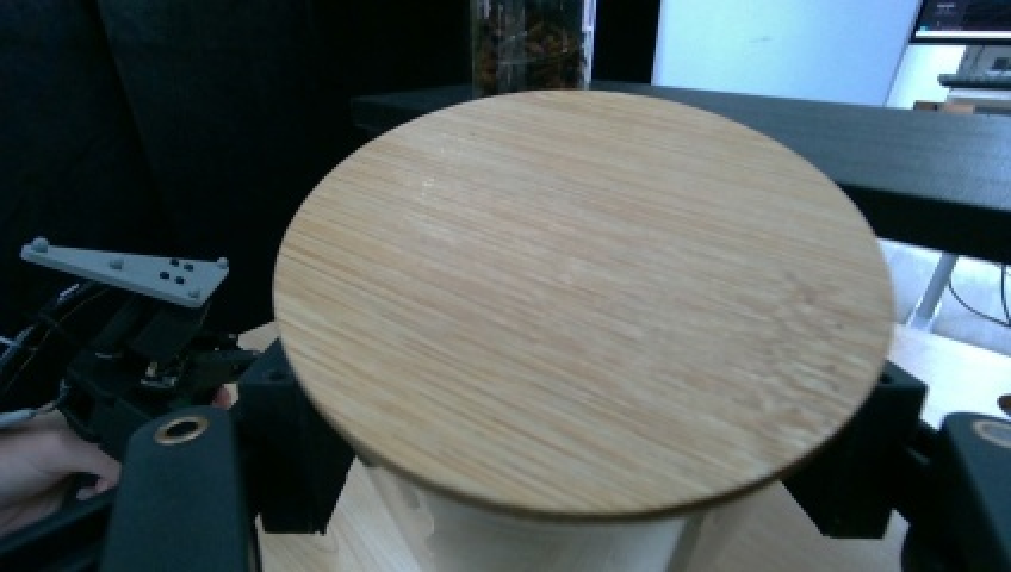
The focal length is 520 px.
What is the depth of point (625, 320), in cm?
6.9
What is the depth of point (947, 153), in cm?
20.2
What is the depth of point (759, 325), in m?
0.068
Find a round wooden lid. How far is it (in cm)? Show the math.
Location: (585, 291)
Endpoints: (275, 305), (890, 305)
Apparent span = 890 - 275 = 615 px
Actual span ≈ 8.5 cm
Distance from the camera = focal length * actual span / apparent span = 520 * 8.5 / 615 = 7.2 cm
